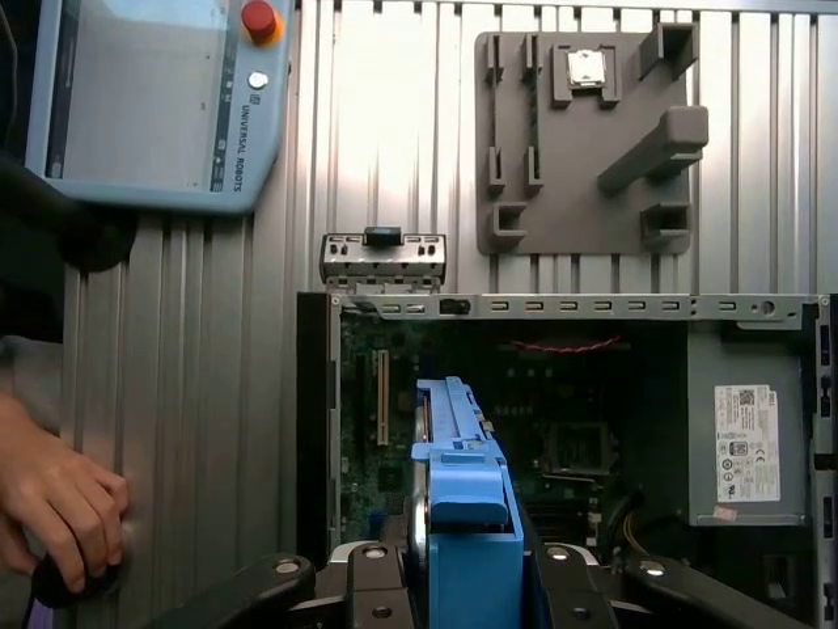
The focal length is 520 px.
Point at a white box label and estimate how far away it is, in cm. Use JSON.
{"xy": [745, 443], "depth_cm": 34.4}
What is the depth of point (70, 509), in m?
0.436
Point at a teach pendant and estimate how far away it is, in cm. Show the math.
Location: (144, 92)
Endpoints: (32, 91), (282, 109)
Size in pixels = sqrt((282 - 32)^2 + (109 - 91)^2) = 251 px
Actual size: about 22.4 cm
Distance = focal length * actual size / size in pixels = 520 * 22.4 / 251 = 46.4 cm
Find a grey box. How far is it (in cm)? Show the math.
Location: (753, 361)
Endpoints: (746, 342), (748, 524)
Size in pixels = sqrt((748 - 746)^2 + (524 - 342)^2) = 182 px
Actual size: about 12.2 cm
Distance = focal length * actual size / size in pixels = 520 * 12.2 / 182 = 34.9 cm
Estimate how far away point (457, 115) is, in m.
0.507
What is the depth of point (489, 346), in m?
0.482
